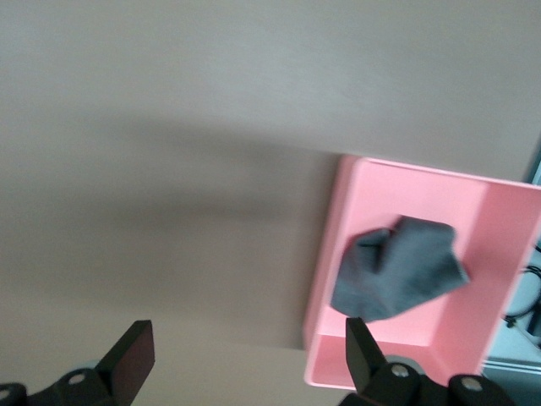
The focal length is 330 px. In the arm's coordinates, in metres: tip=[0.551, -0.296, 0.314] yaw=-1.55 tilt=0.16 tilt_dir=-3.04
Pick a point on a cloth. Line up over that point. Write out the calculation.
Cloth: pixel (397, 267)
Spot straight below the gripper: (259, 184)
Offset right in the picture ≈ 0.201 m
Offset up in the picture ≈ -0.122 m
Picture right, in the arm's axes = (cos(yaw), sin(yaw)) = (cos(-1.55), sin(-1.55)) = (0.021, -1.000)
Picture up, in the arm's axes = (-sin(yaw), cos(yaw)) = (1.000, 0.021)
Move = offset right × picture right + offset up × picture up = 0.201 × (0.021, -1.000) + (-0.122) × (1.000, 0.021) = (-0.118, -0.204) m
New position = tip + move = (0.551, -0.296) + (-0.118, -0.204) = (0.433, -0.500) m
Length of the move = √((-0.118)² + (-0.204)²) = 0.236 m
Lined up already (within 0.02 m)? 0.236 ≥ 0.02, so no
